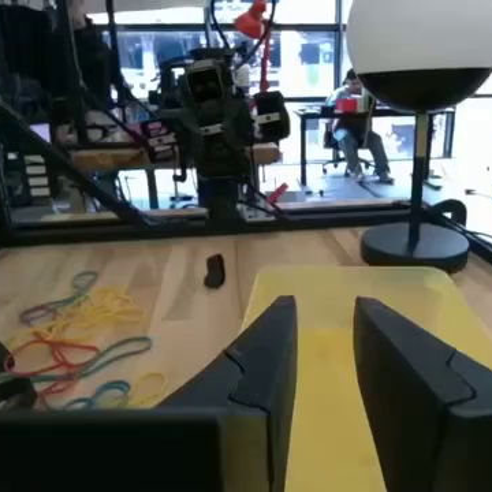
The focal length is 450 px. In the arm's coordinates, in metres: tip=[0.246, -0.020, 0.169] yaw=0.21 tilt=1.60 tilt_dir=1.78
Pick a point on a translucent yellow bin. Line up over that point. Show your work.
Translucent yellow bin: pixel (334, 458)
Where the gripper would land: below the picture
Offset right in the picture ≈ 0.010 m
Offset up in the picture ≈ 0.144 m
Picture right, in the arm's axes = (cos(yaw), sin(yaw)) = (cos(0.21), sin(0.21)) = (0.978, 0.208)
Picture up, in the arm's axes = (-sin(yaw), cos(yaw)) = (-0.208, 0.978)
Move = offset right × picture right + offset up × picture up = 0.010 × (0.978, 0.208) + 0.144 × (-0.208, 0.978) = (-0.020, 0.143) m
New position = tip + move = (0.246, -0.020) + (-0.020, 0.143) = (0.226, 0.123) m
Length of the move = √((-0.020)² + 0.143²) = 0.144 m
Lined up before moving (within 0.02 m)? 0.144 ≥ 0.02, so no
